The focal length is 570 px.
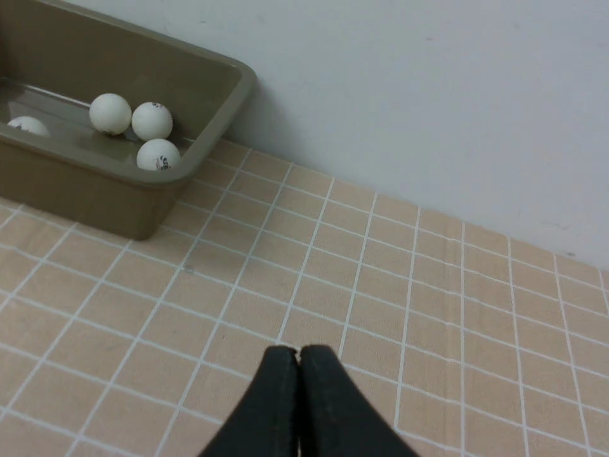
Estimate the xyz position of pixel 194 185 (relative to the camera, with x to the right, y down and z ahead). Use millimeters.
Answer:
(-108, -43, 559)

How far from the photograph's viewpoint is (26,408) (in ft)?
1.141

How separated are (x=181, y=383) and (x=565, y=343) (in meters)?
0.334

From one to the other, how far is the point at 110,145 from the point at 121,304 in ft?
0.692

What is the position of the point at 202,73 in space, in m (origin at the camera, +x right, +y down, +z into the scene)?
(-0.102, -0.155, 0.573)

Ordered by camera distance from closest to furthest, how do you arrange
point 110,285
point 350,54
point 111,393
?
1. point 111,393
2. point 110,285
3. point 350,54

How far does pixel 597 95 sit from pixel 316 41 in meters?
0.253

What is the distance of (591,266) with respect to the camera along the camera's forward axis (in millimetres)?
607

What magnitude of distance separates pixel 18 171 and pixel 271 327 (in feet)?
0.760

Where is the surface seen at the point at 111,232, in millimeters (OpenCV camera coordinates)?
(-161, 3, 477)

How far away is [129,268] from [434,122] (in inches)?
12.56

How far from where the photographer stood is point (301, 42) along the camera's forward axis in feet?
1.824

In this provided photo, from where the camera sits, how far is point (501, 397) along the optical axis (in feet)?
1.460

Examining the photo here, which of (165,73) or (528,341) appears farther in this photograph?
(165,73)

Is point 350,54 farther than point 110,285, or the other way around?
point 350,54

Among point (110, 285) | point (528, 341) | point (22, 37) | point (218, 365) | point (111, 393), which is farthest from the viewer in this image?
point (22, 37)

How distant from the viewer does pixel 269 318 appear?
1.479 ft

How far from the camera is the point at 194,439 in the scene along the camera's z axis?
35.9 centimetres

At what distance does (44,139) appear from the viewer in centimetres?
41.2

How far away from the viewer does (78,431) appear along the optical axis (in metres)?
0.344

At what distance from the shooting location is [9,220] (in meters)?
0.464

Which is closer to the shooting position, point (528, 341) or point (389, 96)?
point (528, 341)

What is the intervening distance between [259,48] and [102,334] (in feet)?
1.048
